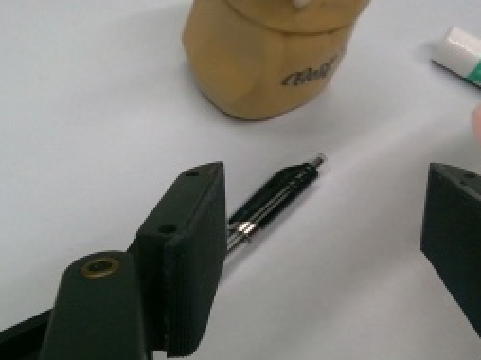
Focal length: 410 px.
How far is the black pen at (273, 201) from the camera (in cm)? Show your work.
Physical size: about 1.5 cm
Edge pixels: (260, 188), (282, 211)
Size in pixels = sqrt((282 - 260)^2 + (211 - 188)^2) = 32 px
Distance from the camera = focal length * physical size / size in pixels = 410 * 1.5 / 32 = 19.2 cm
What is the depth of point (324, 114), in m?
0.233
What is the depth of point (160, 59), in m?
0.220
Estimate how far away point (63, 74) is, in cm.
20.0
